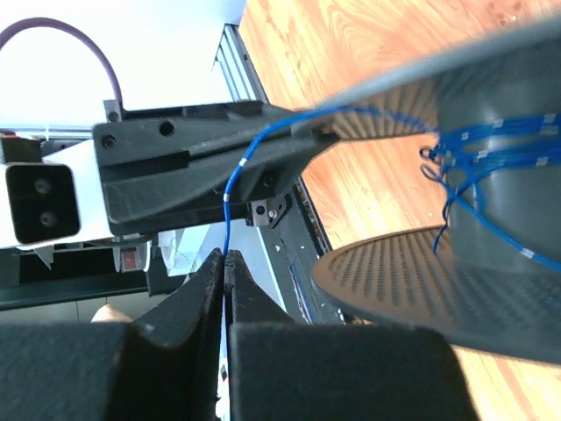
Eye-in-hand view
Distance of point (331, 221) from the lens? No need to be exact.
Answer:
Approx. 46 cm
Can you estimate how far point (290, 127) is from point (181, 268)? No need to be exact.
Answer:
Approx. 88 cm
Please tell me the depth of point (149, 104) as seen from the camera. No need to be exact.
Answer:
Approx. 81 cm
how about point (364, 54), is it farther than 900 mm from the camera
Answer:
No
